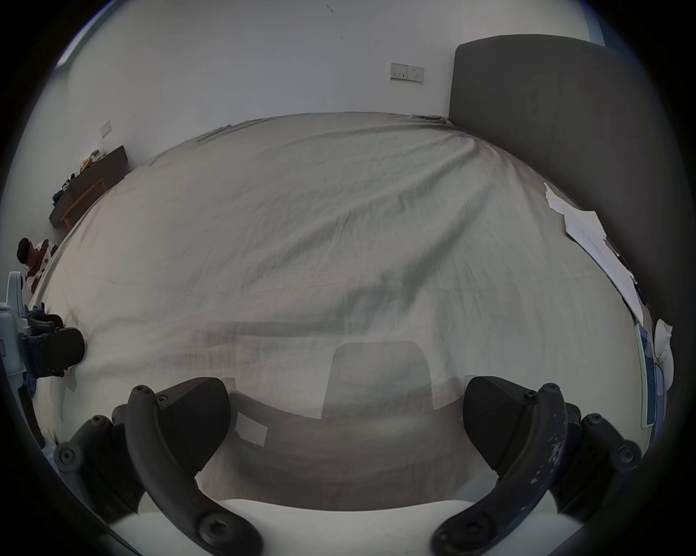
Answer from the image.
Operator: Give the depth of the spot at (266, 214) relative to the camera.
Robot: Around 17.2 centimeters
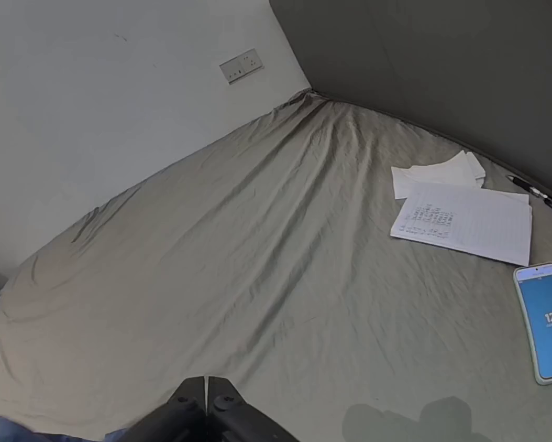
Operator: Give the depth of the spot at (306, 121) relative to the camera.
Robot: Around 102.6 centimeters
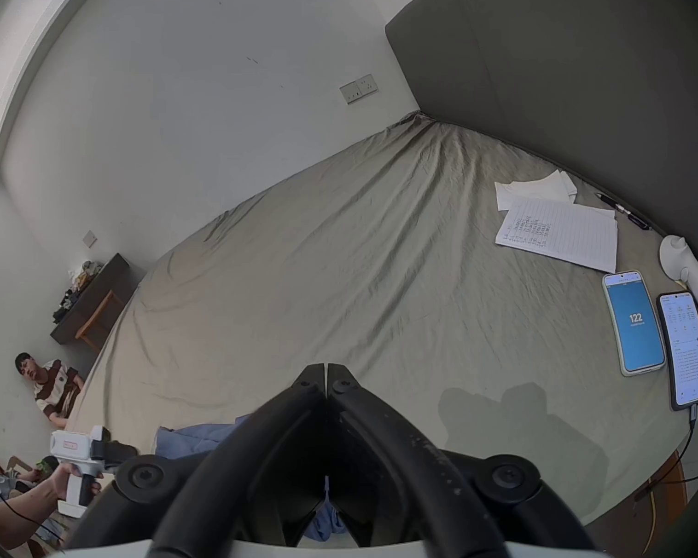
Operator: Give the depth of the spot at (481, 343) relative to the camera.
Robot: Around 31.1 centimeters
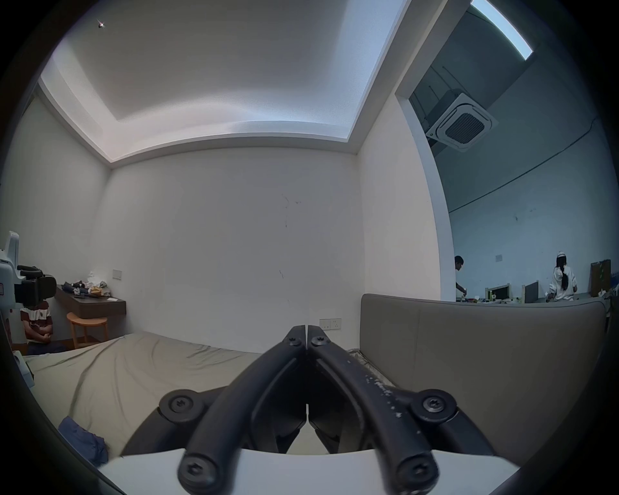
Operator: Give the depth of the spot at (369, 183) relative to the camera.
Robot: Around 141.2 centimeters
